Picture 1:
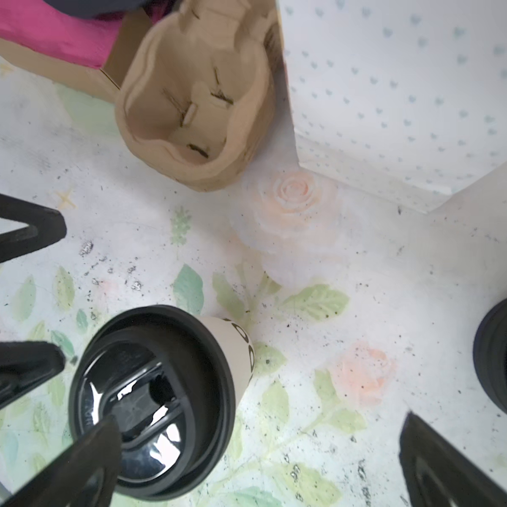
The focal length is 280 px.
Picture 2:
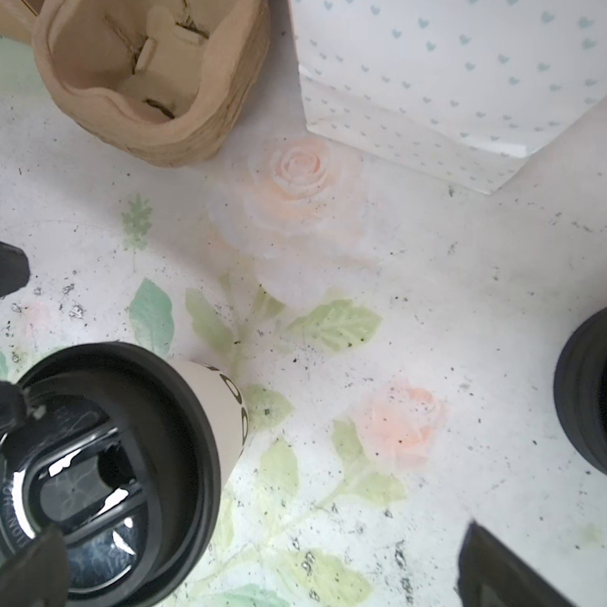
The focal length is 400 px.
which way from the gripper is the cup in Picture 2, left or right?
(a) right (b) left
b
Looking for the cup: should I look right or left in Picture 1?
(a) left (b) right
a
